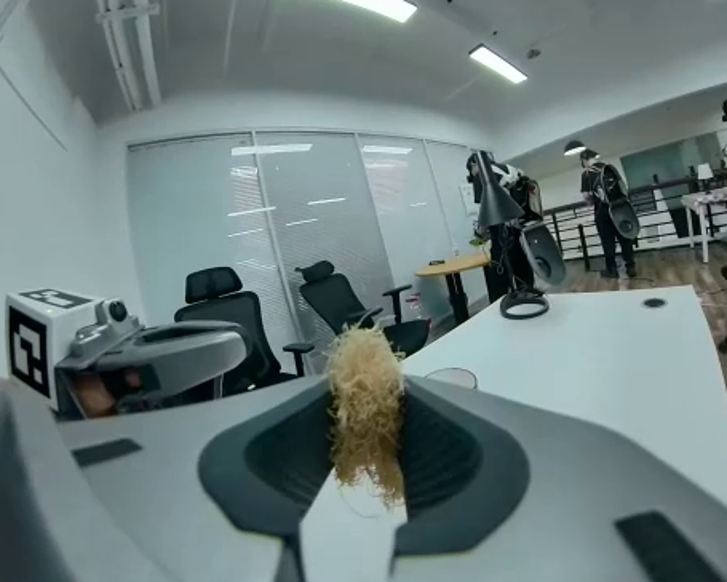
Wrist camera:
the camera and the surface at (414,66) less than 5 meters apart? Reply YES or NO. YES.
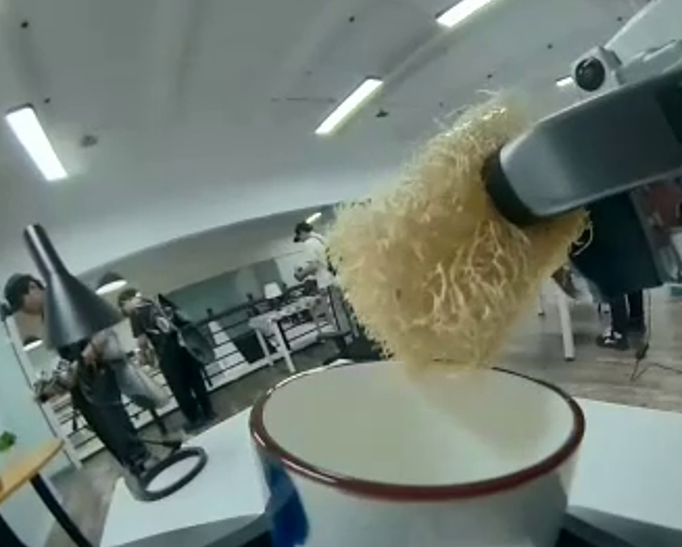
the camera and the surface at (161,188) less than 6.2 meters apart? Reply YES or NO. YES.
